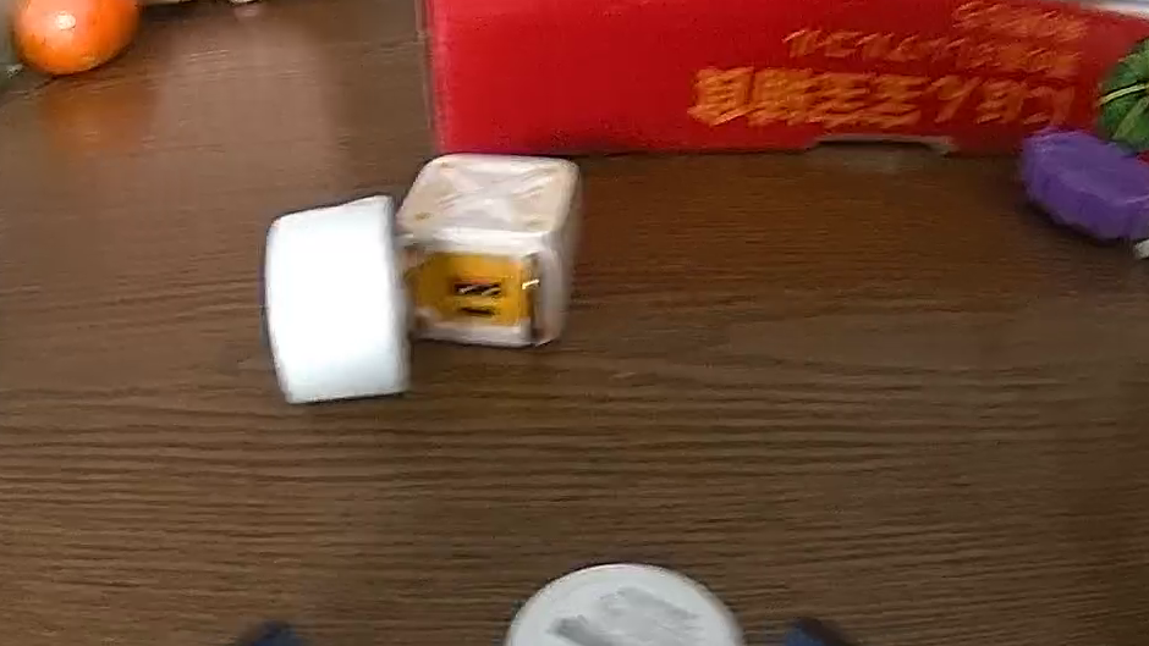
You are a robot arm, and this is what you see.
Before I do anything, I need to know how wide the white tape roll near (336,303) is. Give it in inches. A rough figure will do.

Close to 1 inch.

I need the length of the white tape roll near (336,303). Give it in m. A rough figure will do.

Approximately 0.04 metres.

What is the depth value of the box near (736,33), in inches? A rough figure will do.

About 11 inches.

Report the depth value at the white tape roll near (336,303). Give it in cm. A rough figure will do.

It's roughly 18 centimetres from the lens.

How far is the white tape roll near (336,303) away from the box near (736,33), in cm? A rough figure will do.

Estimated: 17 centimetres.

